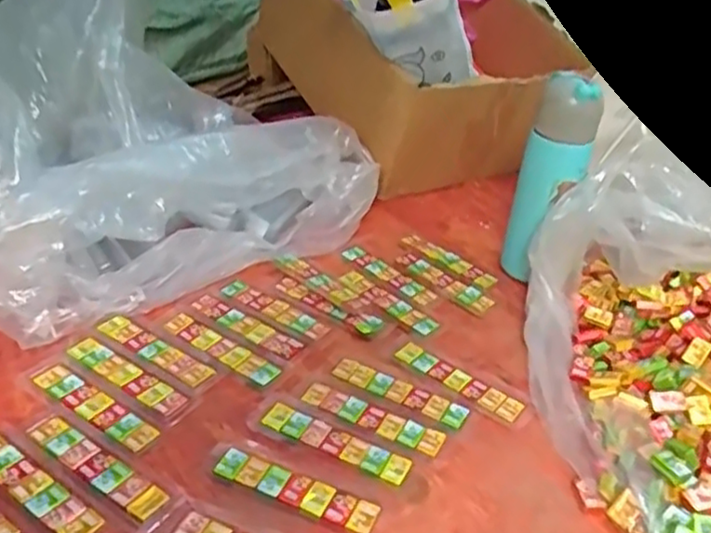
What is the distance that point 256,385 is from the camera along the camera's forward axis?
57.5 centimetres

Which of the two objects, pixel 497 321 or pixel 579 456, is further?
pixel 497 321

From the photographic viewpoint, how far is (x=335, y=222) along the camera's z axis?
801 mm

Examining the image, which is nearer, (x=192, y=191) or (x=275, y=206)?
(x=192, y=191)

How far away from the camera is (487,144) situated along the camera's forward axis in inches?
35.91

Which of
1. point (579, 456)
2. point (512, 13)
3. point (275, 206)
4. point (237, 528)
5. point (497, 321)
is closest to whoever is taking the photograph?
point (237, 528)

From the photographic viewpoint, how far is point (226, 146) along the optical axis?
660 mm

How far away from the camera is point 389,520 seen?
48.2 cm

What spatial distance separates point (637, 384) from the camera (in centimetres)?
59.9

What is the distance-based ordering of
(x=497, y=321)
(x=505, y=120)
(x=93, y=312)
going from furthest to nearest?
(x=505, y=120), (x=497, y=321), (x=93, y=312)

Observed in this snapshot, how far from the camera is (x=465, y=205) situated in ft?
2.99

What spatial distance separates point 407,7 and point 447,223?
26.1cm

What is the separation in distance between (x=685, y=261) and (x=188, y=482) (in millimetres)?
448

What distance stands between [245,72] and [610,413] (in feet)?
2.76

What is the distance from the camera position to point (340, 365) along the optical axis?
0.61m

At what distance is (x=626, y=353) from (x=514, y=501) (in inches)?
7.80

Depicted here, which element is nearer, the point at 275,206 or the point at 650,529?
the point at 650,529

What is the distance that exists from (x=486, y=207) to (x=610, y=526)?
49.7 cm

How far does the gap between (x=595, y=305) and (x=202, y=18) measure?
2.522 ft

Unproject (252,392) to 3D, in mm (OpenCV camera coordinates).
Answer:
(-84, 103, 569)

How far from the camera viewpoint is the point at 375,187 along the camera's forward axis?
0.82m

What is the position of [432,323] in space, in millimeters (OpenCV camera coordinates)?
(75, 55, 679)

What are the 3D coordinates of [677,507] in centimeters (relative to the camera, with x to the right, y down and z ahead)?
(22.4, 16.8, 48.4)
